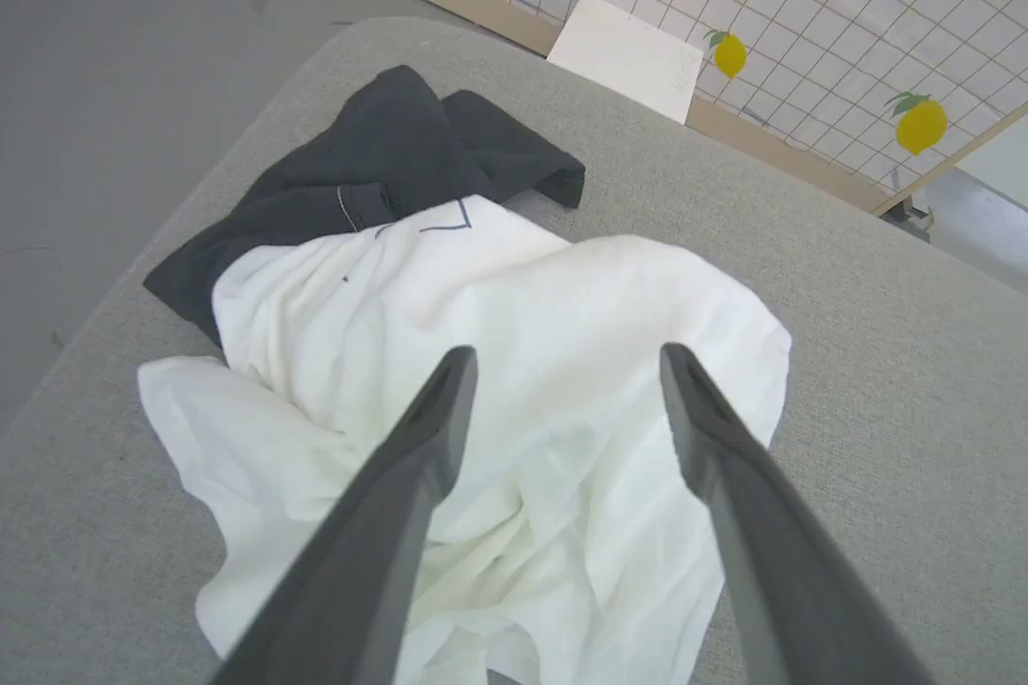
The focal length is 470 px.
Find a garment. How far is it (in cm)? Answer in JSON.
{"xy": [412, 150], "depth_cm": 26.3}
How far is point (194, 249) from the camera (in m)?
0.222
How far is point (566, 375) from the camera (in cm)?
15.6
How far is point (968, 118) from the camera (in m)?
0.713
